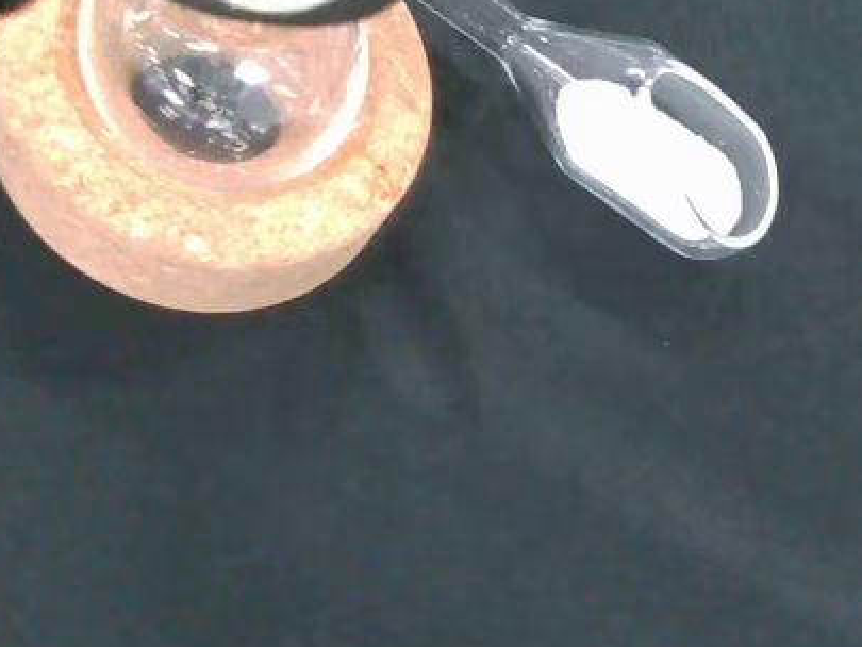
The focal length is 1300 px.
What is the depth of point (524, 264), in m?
0.288
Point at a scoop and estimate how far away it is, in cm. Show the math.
Position in the image: (639, 128)
Opposite edges: (556, 157), (642, 38)
Span in the image = sqrt((642 - 556)^2 + (157 - 38)^2) = 147 px
Actual span ≈ 3.2 cm
Distance = focal length * actual span / span in the image = 1300 * 3.2 / 147 = 28.3 cm
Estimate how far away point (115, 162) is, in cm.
22.6
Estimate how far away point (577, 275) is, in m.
0.293
